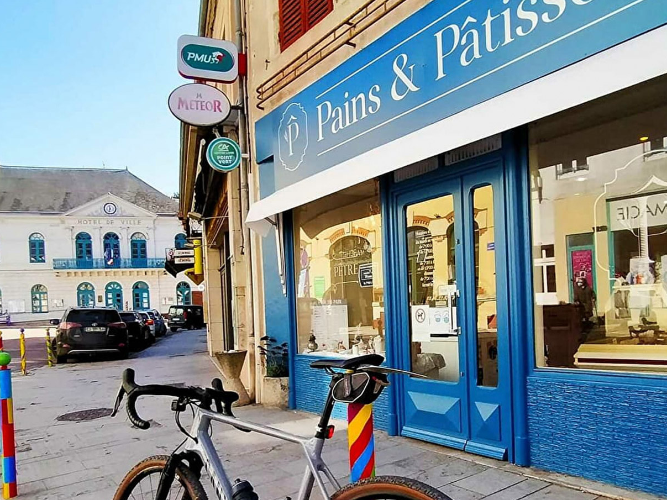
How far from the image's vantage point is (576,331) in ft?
14.3

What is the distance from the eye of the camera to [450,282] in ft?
17.4

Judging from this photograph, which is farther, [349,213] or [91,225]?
[91,225]

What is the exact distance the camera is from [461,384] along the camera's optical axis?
16.6 feet

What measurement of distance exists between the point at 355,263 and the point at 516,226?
8.59 ft

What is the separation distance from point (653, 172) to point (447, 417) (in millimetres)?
2663

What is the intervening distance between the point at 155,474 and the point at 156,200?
59590mm

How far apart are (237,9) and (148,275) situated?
4788 cm

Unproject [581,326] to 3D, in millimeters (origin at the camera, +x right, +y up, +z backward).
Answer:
(1893, -584, -4345)

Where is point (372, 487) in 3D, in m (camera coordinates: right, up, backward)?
(0.13, -0.81, -1.95)

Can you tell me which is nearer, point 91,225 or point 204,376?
point 204,376

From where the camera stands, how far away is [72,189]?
191 ft

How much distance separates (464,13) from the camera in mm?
4824

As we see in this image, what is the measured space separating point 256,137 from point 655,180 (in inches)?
230

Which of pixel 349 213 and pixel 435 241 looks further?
pixel 349 213

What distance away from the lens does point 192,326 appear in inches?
1658

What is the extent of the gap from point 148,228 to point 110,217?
344 centimetres

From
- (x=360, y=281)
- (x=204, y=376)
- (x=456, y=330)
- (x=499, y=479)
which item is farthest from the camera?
(x=204, y=376)

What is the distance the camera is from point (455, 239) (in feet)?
17.1

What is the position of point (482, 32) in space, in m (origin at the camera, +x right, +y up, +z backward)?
(1.19, 1.72, -4.66)

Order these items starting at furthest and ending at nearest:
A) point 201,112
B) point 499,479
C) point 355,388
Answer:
point 201,112, point 499,479, point 355,388

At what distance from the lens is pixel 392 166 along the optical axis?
5025 millimetres

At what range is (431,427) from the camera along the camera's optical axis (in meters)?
5.38
